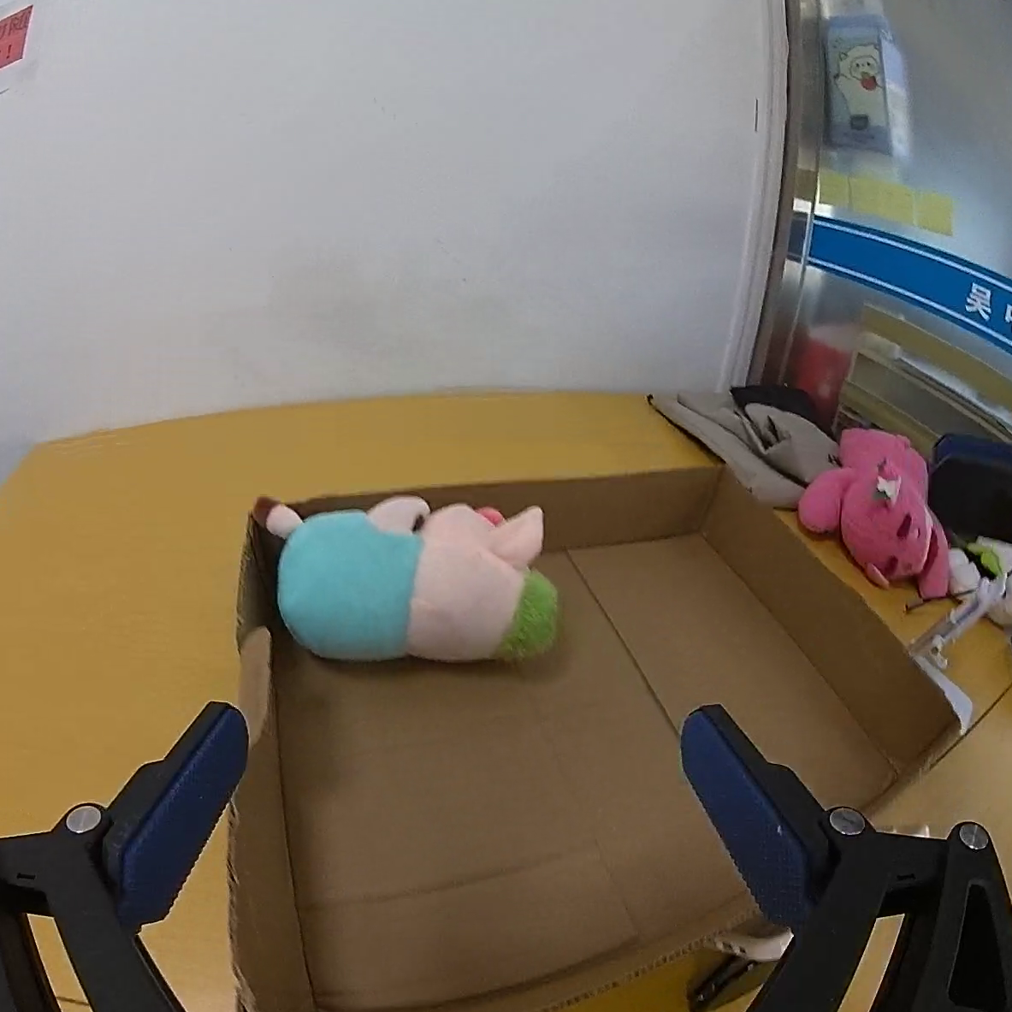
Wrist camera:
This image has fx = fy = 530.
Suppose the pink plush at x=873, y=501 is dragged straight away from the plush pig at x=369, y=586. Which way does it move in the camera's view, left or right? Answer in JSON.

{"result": "right"}

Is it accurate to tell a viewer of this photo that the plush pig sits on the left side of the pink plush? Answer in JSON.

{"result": "yes"}

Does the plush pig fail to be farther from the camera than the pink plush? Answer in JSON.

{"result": "yes"}

